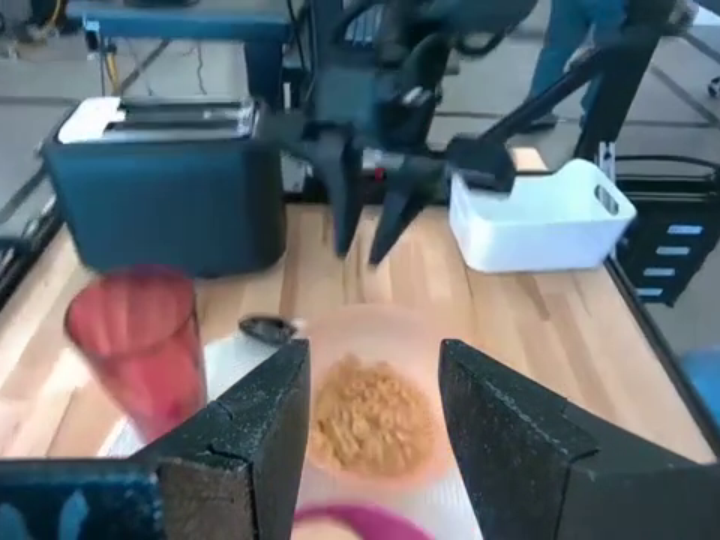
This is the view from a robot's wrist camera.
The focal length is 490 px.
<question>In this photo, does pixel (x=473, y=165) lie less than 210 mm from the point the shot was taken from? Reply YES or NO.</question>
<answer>NO</answer>
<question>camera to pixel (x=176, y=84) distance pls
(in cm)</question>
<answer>about 314.3 cm</answer>
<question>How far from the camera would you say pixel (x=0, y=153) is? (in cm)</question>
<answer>about 245.0 cm</answer>
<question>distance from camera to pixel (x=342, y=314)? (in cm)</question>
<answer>about 52.1 cm</answer>
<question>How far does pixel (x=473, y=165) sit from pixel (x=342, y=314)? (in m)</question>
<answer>about 0.238 m</answer>
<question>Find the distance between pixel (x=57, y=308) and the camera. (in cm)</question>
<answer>about 54.3 cm</answer>
